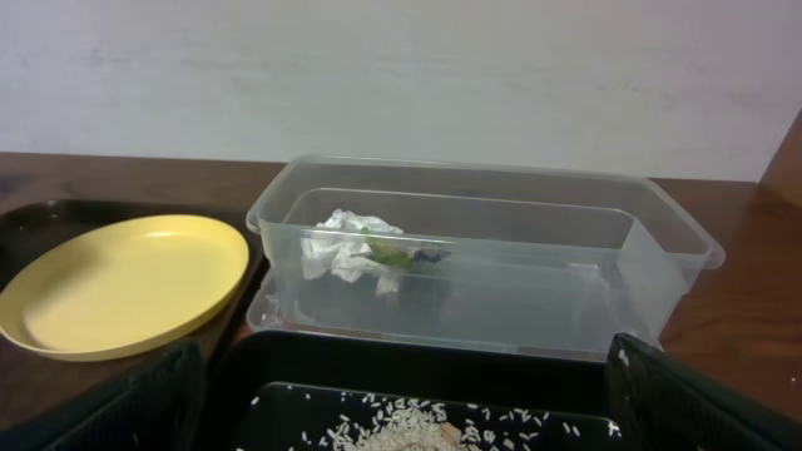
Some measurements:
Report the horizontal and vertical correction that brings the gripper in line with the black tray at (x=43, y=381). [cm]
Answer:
Left: 24.0 cm, down: 13.9 cm.
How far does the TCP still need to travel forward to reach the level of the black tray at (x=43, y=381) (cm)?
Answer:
13.0 cm.
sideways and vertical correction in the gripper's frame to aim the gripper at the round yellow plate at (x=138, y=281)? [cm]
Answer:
Left: 23.5 cm, down: 12.7 cm.
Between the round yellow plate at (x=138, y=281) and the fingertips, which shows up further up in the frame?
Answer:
The round yellow plate at (x=138, y=281).
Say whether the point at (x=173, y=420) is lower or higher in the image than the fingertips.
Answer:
Lower.
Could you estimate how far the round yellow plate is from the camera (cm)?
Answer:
36.3 cm.
